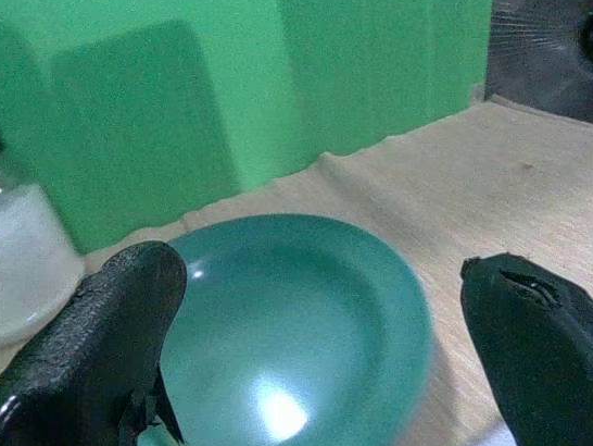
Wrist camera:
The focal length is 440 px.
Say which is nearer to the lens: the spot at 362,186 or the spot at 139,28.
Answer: the spot at 139,28
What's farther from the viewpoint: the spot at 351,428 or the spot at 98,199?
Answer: the spot at 98,199
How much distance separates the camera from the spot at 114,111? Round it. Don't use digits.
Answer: thirty-four centimetres
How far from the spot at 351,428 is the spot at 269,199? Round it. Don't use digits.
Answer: twenty-six centimetres
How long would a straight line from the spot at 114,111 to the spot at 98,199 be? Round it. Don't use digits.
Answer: eight centimetres
